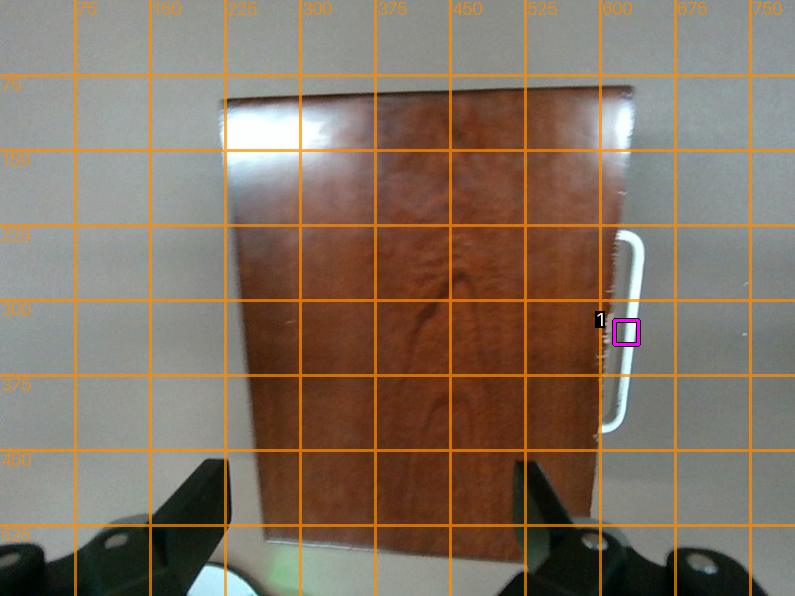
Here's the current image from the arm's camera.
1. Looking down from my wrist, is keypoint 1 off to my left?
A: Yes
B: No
B: No
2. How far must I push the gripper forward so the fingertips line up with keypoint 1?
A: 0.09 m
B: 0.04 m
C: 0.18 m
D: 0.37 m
D: 0.37 m
